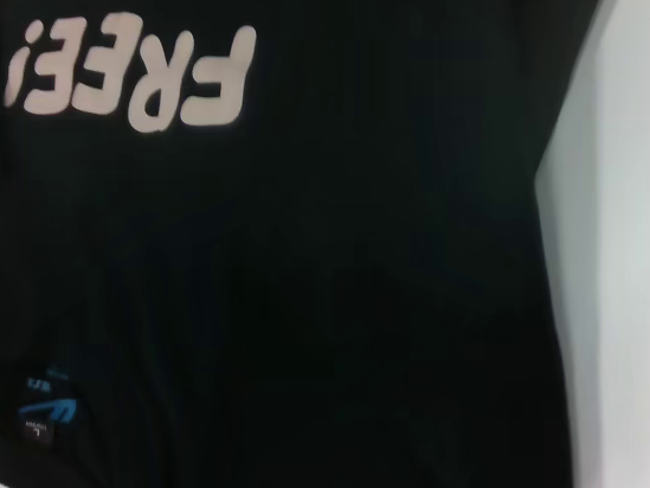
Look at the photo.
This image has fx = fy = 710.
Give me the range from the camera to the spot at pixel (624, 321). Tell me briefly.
Relative to the camera, the spot at pixel (624, 321) sits at a depth of 22 cm.
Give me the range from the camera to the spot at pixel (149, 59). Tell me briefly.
Relative to the camera, the spot at pixel (149, 59) sits at a depth of 36 cm.
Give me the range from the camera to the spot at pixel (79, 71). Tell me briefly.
Relative to the camera, the spot at pixel (79, 71) sits at a depth of 38 cm.
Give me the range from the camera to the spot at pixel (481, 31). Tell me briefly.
Relative to the camera, the spot at pixel (481, 31) sits at a depth of 27 cm.
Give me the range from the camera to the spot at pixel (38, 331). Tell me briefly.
Relative to the camera, the spot at pixel (38, 331) sits at a depth of 36 cm.
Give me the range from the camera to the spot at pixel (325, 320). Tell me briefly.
Relative to the camera, the spot at pixel (325, 320) sits at a depth of 27 cm.
